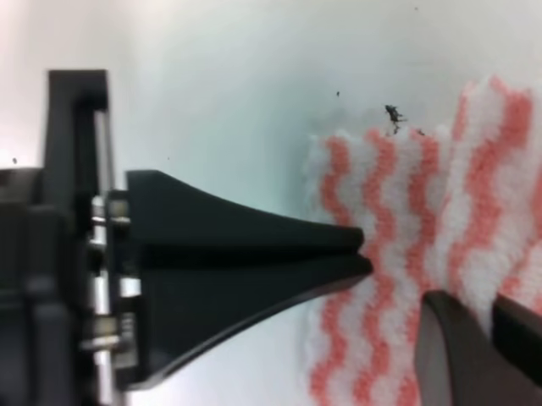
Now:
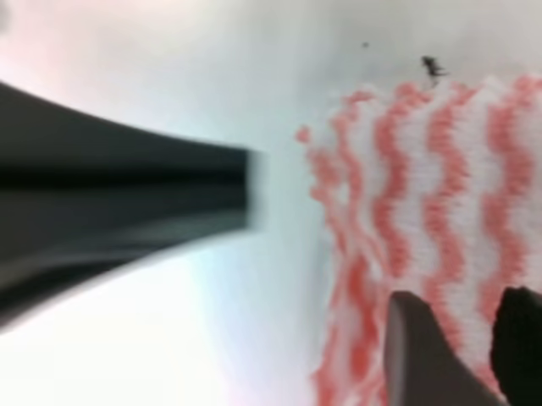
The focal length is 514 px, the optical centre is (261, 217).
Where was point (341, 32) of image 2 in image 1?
[318, 82]
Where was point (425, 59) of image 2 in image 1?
[387, 108]
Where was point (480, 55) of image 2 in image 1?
[436, 103]
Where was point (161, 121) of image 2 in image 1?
[161, 156]
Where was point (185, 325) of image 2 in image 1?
hidden
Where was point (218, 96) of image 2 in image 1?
[212, 134]
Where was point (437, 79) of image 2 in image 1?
[398, 125]
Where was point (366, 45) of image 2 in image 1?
[338, 94]
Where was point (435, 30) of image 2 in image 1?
[398, 81]
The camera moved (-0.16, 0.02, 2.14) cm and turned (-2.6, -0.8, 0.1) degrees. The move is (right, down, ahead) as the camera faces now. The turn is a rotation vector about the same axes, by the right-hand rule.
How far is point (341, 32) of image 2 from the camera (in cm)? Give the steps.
Same point in image 1: (318, 82)
Lens distortion: small
Without the rotation = (318, 82) rotated by (2.6, 0.8, -0.1) degrees = (326, 56)
Parallax in y = 56 − 32 = 24 px
Pixels from centre = 56 − 217 = -161 px
Depth = (focal length × move down − pixels from centre × move ahead) ÷ parallax = (514 × 0.02 − (-161) × 2.14) ÷ 24 = (10.28 − (-344.54)) ÷ 24 = 354.82 ÷ 24 = 14.8 cm
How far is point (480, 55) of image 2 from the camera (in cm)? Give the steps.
Same point in image 1: (436, 103)
Lens distortion: small
Without the rotation = (436, 103) rotated by (2.6, 0.8, -0.1) degrees = (446, 77)
Parallax in x = 446 − 480 = -34 px
Pixels from centre = 446 − 261 = 185 px
Depth = (focal length × move right − pixels from centre × move ahead) ÷ parallax = (514 × (-0.16) − 185 × 2.14) ÷ (-34) = (-82.24 − 395.9) ÷ (-34) = -478.14 ÷ (-34) = 14.1 cm
